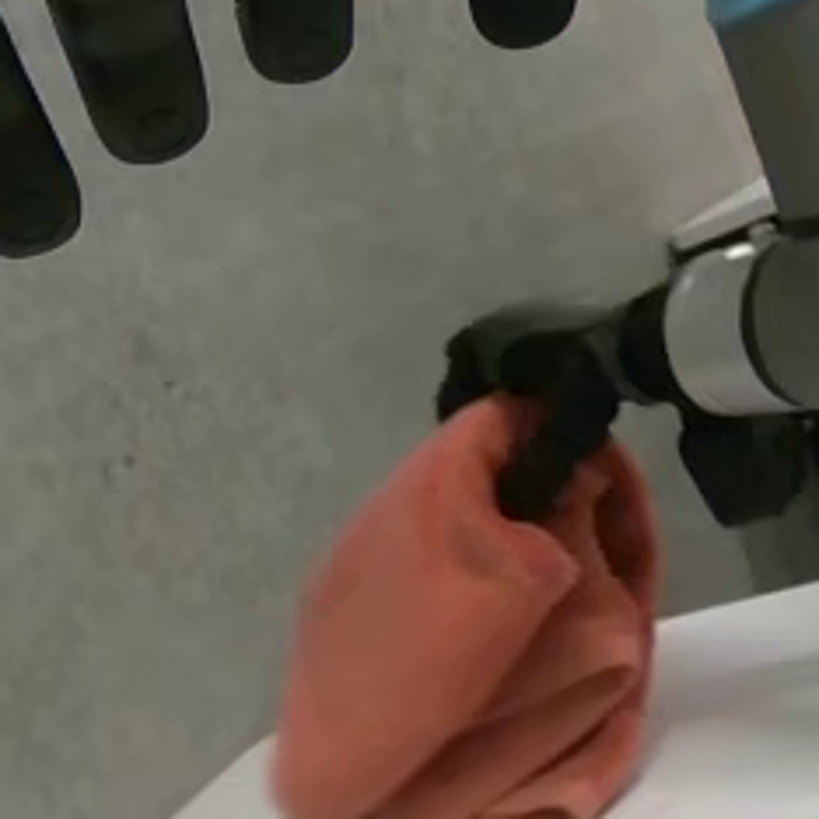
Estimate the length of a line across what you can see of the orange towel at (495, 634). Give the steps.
Actual span: about 15.9 cm
Opposite edges: (306, 600), (650, 663)
Span in pixels = sqrt((650 - 306)^2 + (663 - 600)^2) = 350 px
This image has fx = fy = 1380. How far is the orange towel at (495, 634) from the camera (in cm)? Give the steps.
Distance from the camera = focal length * actual span / span in pixels = 1380 * 15.9 / 350 = 62.7 cm
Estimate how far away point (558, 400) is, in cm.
56.8
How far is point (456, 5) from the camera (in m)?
1.435
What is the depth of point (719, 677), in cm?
68.5
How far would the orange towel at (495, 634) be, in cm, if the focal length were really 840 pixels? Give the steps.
Distance from the camera = focal length * actual span / span in pixels = 840 * 15.9 / 350 = 38.2 cm
